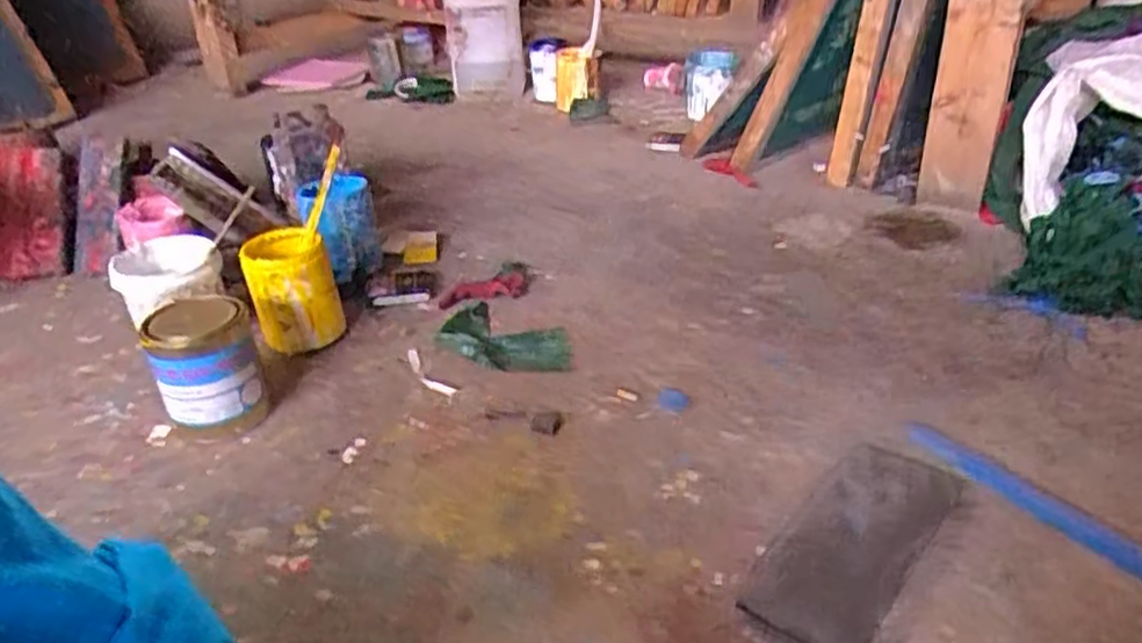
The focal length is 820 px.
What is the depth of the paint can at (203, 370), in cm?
89.6
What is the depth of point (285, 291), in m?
0.999
